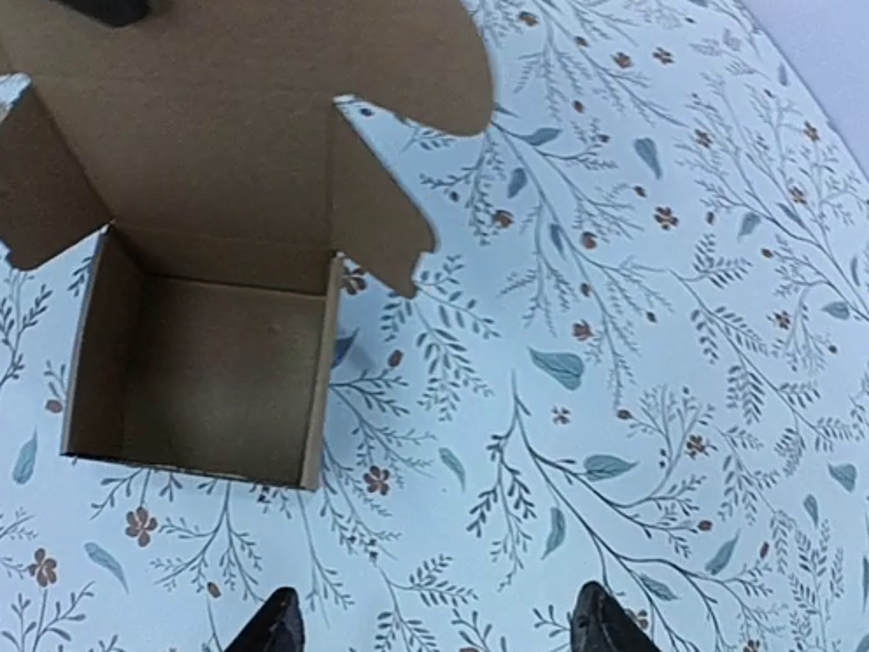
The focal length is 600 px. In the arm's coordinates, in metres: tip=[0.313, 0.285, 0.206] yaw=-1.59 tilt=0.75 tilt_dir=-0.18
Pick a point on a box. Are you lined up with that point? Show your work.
Box: at (184, 134)
Where the gripper would land if it went straight down: (374, 535)
Gap right in the picture ~ -0.072 m
Gap up in the picture ~ 0.133 m
Picture right, in the arm's axes = (cos(yaw), sin(yaw)) = (cos(-1.59), sin(-1.59)) = (-0.019, -1.000)
Picture up, in the arm's axes = (-sin(yaw), cos(yaw)) = (1.000, -0.019)
Move = gap right * picture right + gap up * picture up = -0.072 * (-0.019, -1.000) + 0.133 * (1.000, -0.019) = (0.134, 0.069) m
New position = tip + move = (0.313, 0.285) + (0.134, 0.069) = (0.447, 0.354) m
Length of the move = sqrt(0.134**2 + 0.069**2) = 0.151 m
Lined up (within 0.02 m)? 0.151 >= 0.02, so no
